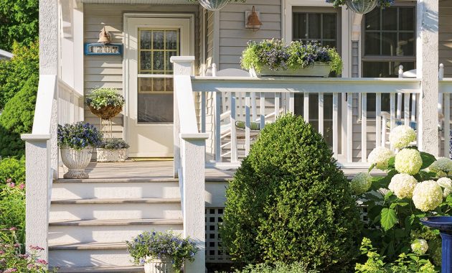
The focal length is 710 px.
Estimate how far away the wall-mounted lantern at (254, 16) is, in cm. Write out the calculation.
Opposite edges: (253, 5), (253, 31)
Actual span ≈ 32.1 cm
Span in the image = 31 - 5 = 26 px
Distance = focal length × actual span / span in the image = 710 × 32.1 / 26 = 876.6 cm
